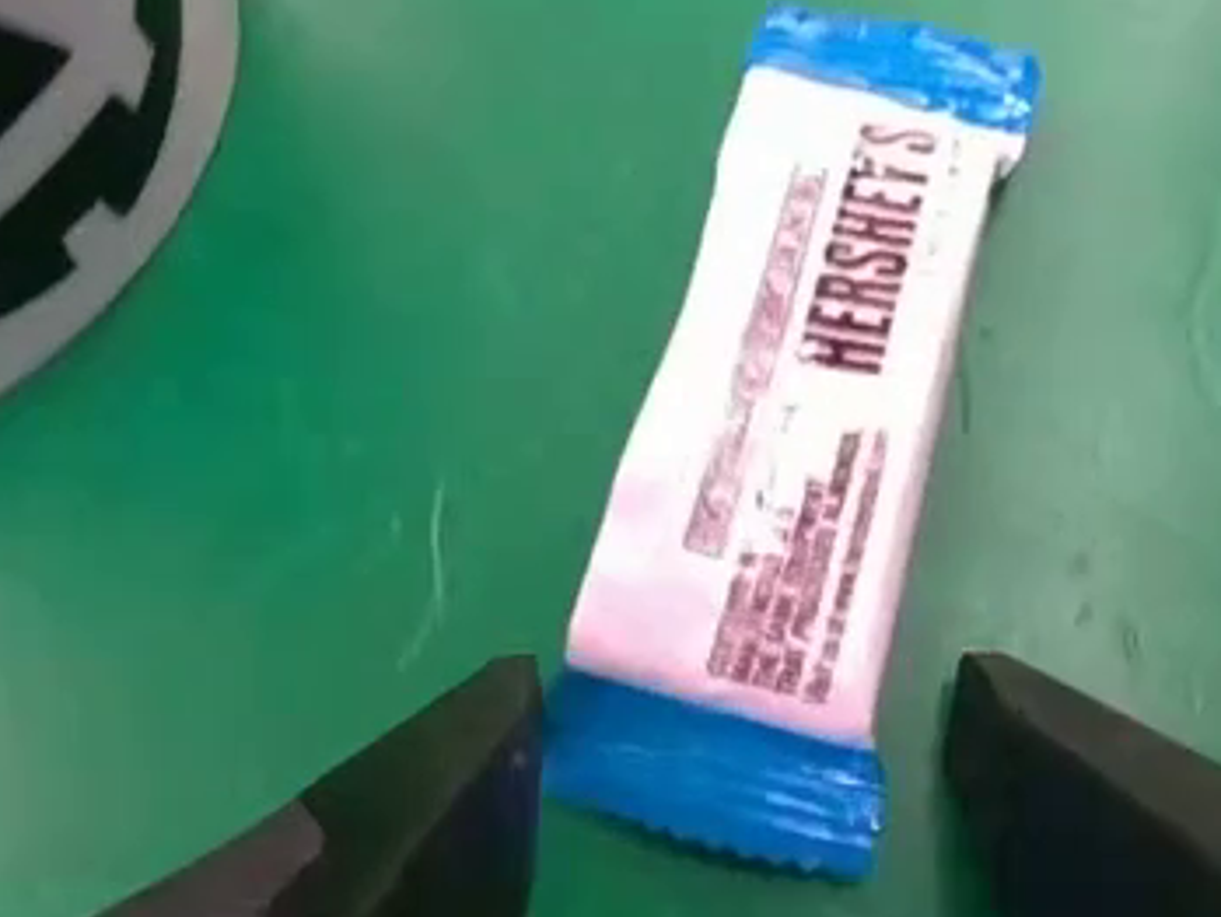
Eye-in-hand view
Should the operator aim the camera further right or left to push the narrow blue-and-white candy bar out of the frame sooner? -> left
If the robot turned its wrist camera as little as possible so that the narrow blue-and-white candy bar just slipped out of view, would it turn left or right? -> left
